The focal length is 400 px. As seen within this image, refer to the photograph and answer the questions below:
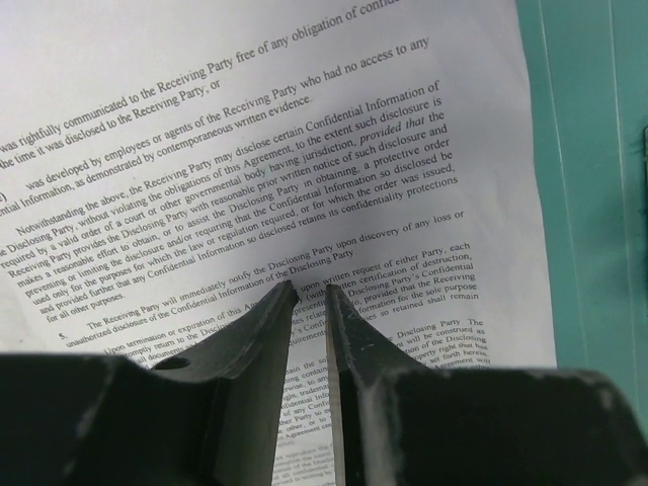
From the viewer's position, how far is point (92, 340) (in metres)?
0.160

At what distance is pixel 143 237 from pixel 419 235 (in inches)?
3.97

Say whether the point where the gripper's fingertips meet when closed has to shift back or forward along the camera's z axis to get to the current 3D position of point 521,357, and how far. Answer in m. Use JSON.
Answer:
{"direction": "forward", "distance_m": 0.022}

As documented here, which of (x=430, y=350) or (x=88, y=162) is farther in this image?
(x=430, y=350)

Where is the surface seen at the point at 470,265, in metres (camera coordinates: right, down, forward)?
(0.057, 0.008, 0.152)

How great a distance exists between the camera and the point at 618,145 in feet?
0.445

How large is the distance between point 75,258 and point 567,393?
0.522ft

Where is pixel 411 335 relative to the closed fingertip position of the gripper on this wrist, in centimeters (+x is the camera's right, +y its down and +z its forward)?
(4.3, 2.0, 1.5)

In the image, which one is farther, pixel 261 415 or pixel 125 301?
pixel 125 301

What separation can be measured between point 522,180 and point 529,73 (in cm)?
3.5

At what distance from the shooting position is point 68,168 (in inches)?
5.21

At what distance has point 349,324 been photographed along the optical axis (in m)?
0.100

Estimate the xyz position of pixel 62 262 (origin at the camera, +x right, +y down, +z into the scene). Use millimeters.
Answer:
(-97, 6, 146)

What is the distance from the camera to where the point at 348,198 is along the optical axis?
140 mm

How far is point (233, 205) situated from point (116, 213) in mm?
41

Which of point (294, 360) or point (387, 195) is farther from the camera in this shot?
point (294, 360)

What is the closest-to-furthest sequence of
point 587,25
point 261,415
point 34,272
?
point 261,415 < point 587,25 < point 34,272

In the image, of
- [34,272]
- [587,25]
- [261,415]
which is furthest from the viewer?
[34,272]

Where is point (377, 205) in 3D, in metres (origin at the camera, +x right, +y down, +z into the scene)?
(0.019, -0.014, 0.141)

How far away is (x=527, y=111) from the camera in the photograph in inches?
5.14

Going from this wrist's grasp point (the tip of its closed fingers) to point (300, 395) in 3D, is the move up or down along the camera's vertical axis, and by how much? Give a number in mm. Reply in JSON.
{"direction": "down", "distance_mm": 49}

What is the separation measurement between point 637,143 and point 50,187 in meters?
0.203

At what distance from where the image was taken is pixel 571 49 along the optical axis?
0.123 m

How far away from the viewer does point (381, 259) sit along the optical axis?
15.0cm

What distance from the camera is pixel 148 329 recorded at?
159 millimetres

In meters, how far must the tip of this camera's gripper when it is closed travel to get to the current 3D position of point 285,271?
0.011
